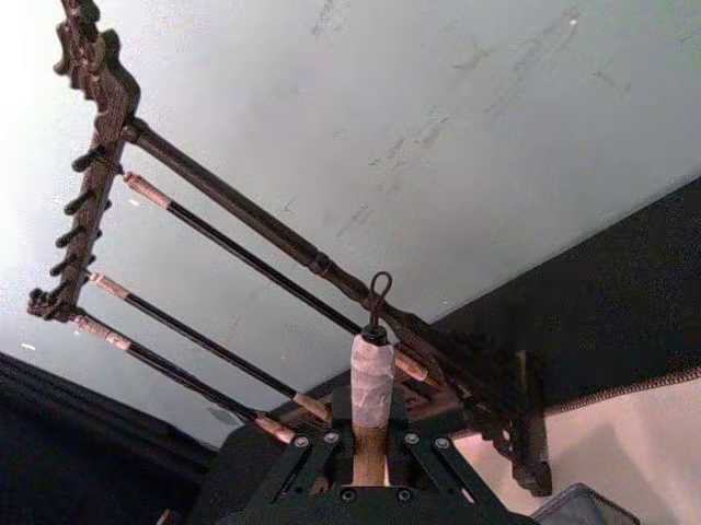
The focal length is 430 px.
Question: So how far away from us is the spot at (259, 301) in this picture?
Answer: About 57.7 cm from the camera.

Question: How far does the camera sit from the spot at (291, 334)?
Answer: 61.4 cm or so.

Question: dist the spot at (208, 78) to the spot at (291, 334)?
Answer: I get 36.2 cm.

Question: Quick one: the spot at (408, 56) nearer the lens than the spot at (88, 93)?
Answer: no

